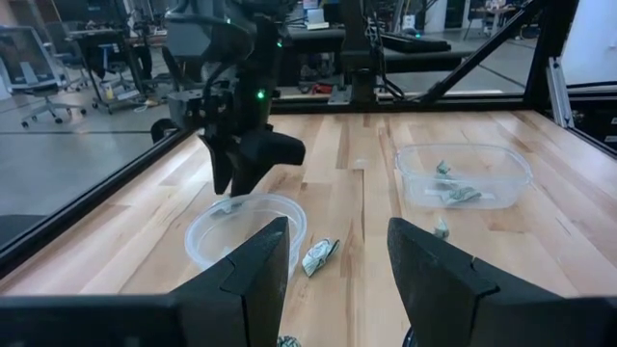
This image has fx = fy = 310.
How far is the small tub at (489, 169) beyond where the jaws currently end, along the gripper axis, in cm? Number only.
31.1
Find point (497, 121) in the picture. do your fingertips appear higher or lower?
lower
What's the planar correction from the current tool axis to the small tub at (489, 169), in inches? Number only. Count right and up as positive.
(9.2, -3.2)
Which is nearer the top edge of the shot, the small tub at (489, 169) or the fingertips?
the small tub at (489, 169)
